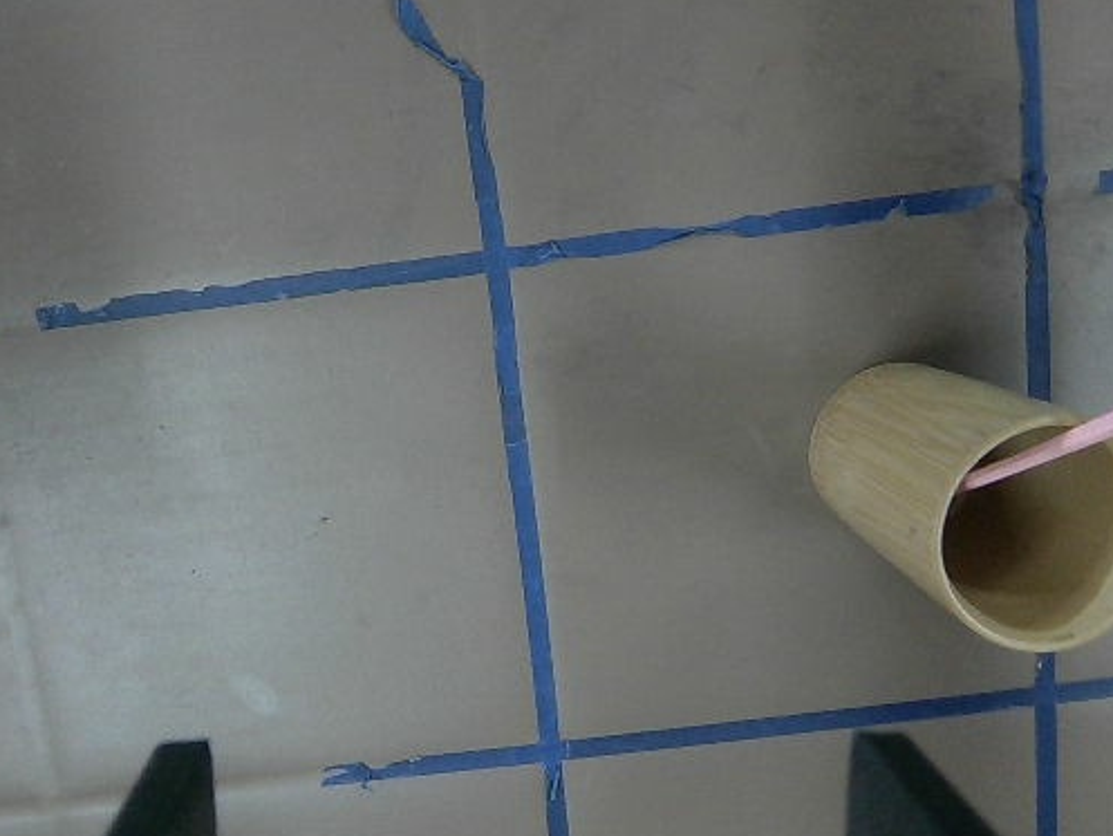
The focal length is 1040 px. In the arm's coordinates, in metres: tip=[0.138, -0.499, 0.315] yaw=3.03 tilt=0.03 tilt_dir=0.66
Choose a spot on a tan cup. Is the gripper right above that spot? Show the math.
Tan cup: pixel (1042, 554)
Spot straight below the gripper: (493, 431)
Error right in the picture ≈ 0.211 m
Error up in the picture ≈ -0.038 m
Picture right, in the arm's axes = (cos(yaw), sin(yaw)) = (cos(3.03), sin(3.03)) = (-0.994, 0.111)
Picture up, in the arm's axes = (-sin(yaw), cos(yaw)) = (-0.111, -0.994)
Move = error right × picture right + error up × picture up = 0.211 × (-0.994, 0.111) + (-0.038) × (-0.111, -0.994) = (-0.206, 0.061) m
Target = tip + move = (0.138, -0.499) + (-0.206, 0.061) = (-0.068, -0.438) m
Length of the move = √((-0.206)² + 0.061²) = 0.215 m
Lined up (within 0.02 m)? 0.215 ≥ 0.02, so no
